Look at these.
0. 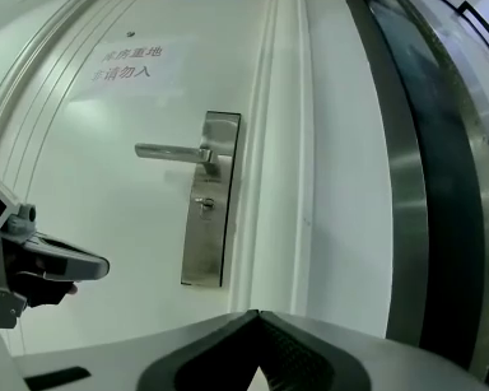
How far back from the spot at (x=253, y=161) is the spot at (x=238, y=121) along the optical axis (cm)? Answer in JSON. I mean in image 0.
{"result_cm": 5.1}

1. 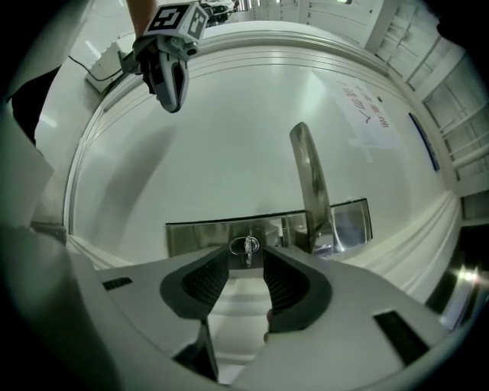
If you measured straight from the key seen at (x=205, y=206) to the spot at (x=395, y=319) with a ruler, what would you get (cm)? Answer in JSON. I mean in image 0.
{"result_cm": 41.0}

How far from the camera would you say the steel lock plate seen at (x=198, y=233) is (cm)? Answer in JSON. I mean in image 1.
{"result_cm": 15.5}

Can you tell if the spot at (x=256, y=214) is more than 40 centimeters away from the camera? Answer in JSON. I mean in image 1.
{"result": false}

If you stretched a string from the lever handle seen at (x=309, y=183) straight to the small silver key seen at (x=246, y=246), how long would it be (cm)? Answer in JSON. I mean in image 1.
{"result_cm": 10.5}

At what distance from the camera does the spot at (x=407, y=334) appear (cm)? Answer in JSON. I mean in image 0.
{"result_cm": 21.7}

